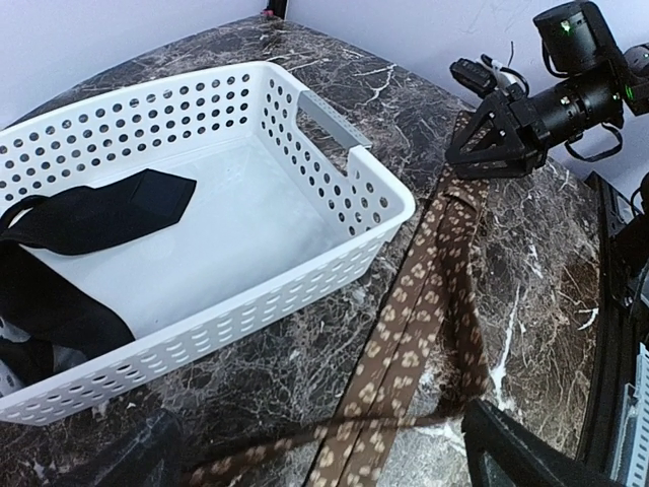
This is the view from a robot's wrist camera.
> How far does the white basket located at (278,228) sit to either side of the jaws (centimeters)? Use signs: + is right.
-3.4
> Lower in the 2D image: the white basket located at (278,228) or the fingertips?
the fingertips
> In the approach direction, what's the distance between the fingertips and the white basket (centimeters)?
19.8
